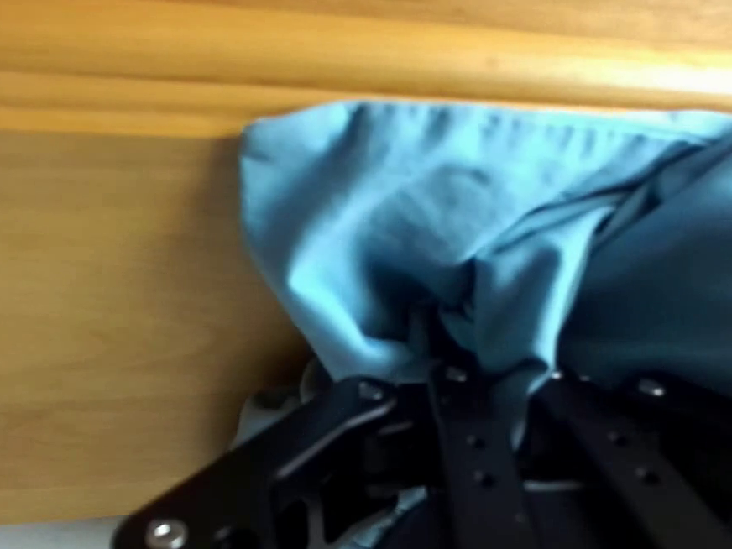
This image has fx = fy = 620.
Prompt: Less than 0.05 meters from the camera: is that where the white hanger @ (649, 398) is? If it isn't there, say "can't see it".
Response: can't see it

Prompt: Can you estimate how far the point at (517, 436) is from the point at (156, 426) in metres? Reply in plain English.
Response: The distance of the point at (156, 426) from the point at (517, 436) is about 0.132 meters.

Prompt: How far would I have to move to get from the blue cloth @ (399, 191) to the point at (645, 302) in a straight line in metres? Reply in plain English. If it isn't there, say "can't see it".
Response: From the blue cloth @ (399, 191) to the point at (645, 302) it is 0.056 meters.

